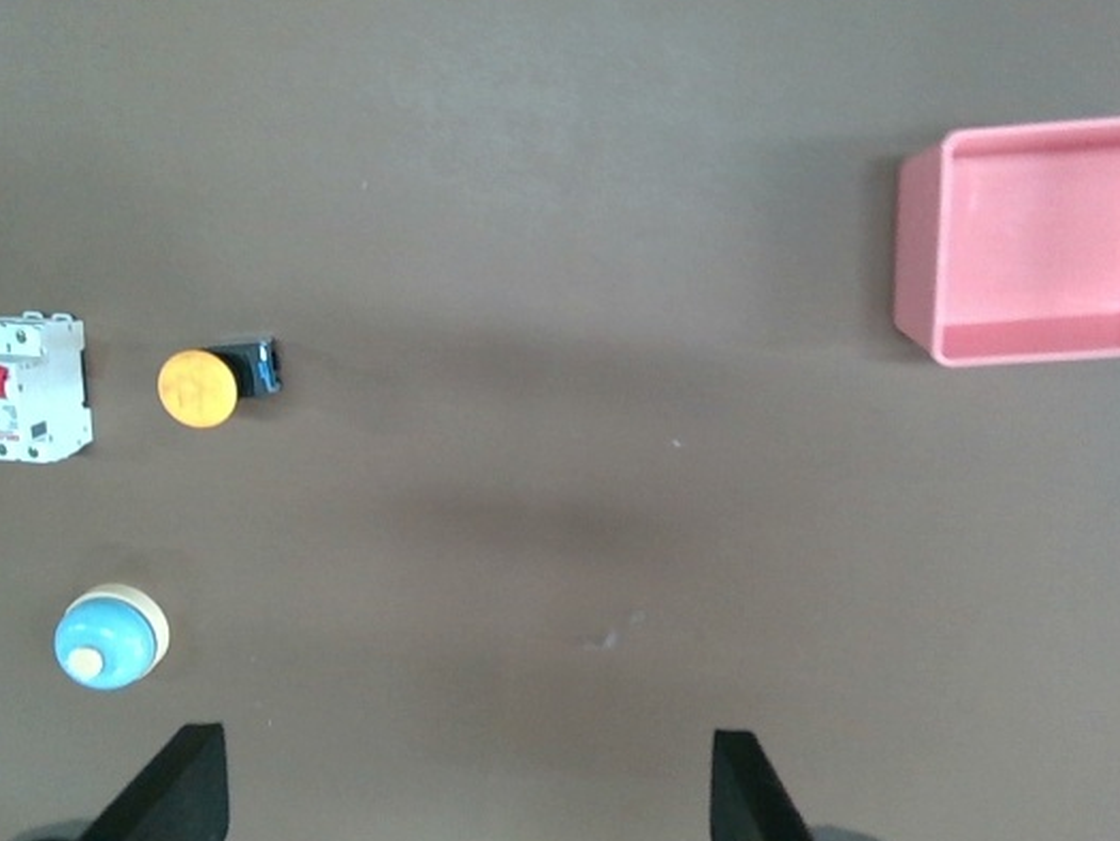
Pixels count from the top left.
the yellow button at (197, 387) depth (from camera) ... 40.8 centimetres.
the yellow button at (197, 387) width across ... 3.9 centimetres.
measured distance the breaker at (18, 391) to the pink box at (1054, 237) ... 56.0 centimetres.
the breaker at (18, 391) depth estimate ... 42.4 centimetres.
